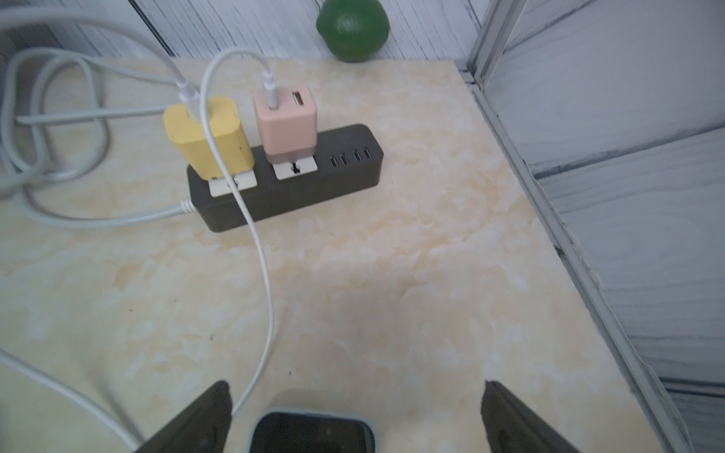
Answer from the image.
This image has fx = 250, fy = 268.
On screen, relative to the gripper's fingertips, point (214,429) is lower.
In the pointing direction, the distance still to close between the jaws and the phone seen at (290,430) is 0.022 m.
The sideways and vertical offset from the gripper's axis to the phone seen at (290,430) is 0.040 m left and 0.068 m down.
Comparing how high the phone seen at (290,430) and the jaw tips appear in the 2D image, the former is lower.
